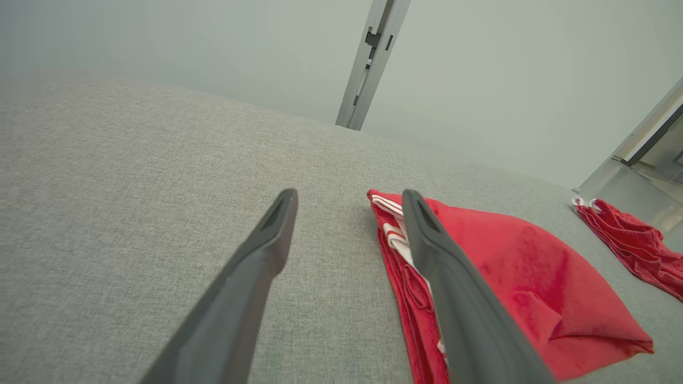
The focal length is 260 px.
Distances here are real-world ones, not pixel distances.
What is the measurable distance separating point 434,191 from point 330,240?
0.563 feet

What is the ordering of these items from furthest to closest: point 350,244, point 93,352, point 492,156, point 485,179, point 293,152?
point 492,156 → point 485,179 → point 293,152 → point 350,244 → point 93,352

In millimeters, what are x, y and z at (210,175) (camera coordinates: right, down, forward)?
(-122, -6, 236)

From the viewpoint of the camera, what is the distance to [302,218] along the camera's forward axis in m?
0.228

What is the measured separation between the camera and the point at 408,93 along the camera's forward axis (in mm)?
697

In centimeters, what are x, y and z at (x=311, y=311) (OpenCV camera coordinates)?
(-2.1, 8.6, 17.1)

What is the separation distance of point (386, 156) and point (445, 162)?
0.118 m

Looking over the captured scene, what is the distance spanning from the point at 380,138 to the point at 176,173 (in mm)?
309

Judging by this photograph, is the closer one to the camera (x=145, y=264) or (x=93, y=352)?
(x=93, y=352)

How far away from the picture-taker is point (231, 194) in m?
0.225

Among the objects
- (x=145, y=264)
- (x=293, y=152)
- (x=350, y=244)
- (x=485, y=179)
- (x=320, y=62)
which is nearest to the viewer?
(x=145, y=264)

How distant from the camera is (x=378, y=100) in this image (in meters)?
0.699

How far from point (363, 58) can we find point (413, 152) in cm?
32.7

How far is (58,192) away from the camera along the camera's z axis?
0.579 ft

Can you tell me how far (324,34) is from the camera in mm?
579

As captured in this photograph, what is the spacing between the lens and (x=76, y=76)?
0.316 m

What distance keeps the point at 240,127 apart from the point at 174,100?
0.331ft

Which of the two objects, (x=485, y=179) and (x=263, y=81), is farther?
(x=263, y=81)

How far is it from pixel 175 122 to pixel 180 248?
177 millimetres

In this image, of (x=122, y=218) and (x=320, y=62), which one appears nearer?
(x=122, y=218)

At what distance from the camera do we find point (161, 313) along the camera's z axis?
5.63 inches

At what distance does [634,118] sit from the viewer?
32.29 inches

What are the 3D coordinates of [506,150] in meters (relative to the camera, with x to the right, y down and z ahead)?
(0.529, -0.104, 0.838)
